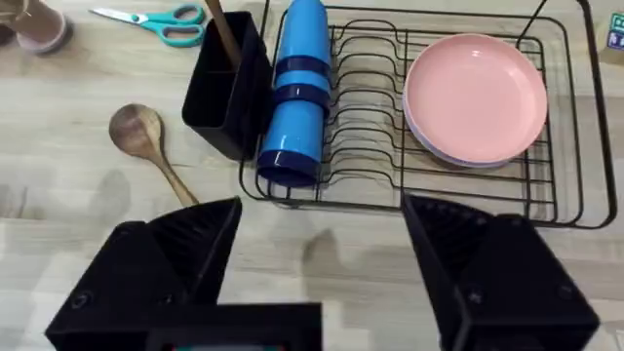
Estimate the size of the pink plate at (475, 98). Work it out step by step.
Real span: about 17.7 cm
Opposite edges: (406, 79), (544, 118)
Span in pixels = sqrt((544 - 406)^2 + (118 - 79)^2) = 143 px
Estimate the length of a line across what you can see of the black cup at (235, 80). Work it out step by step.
Real span: about 15.1 cm
Opposite edges: (215, 146), (253, 24)
Span in pixels = sqrt((253 - 215)^2 + (146 - 24)^2) = 128 px
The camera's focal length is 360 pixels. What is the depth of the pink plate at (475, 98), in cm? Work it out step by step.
Depth = focal length * real span / span in pixels = 360 * 17.7 / 143 = 44.6 cm
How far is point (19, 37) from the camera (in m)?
0.563
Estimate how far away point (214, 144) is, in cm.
41.7
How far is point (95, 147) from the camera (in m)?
0.519
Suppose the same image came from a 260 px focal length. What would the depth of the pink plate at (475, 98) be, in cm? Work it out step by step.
Depth = focal length * real span / span in pixels = 260 * 17.7 / 143 = 32.2 cm
